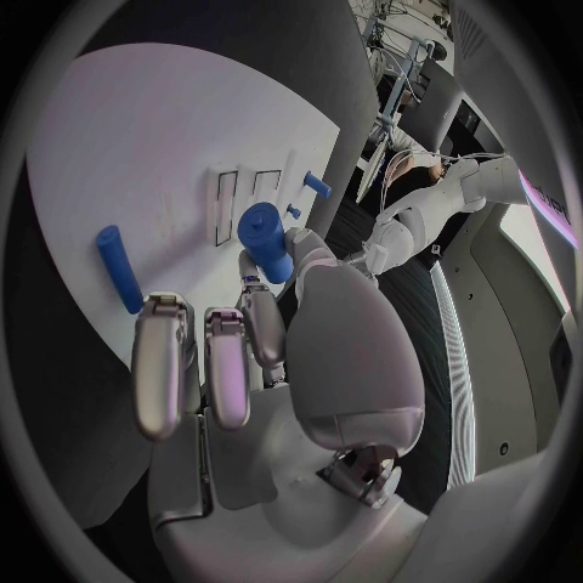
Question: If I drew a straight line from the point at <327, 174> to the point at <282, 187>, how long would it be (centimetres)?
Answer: 20.7

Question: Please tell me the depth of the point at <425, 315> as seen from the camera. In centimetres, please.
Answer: 150.5

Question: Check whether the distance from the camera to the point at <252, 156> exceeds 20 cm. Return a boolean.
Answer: False

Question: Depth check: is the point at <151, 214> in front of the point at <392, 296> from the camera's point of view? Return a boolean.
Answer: True

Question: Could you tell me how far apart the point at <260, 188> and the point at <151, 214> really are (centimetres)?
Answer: 9.9

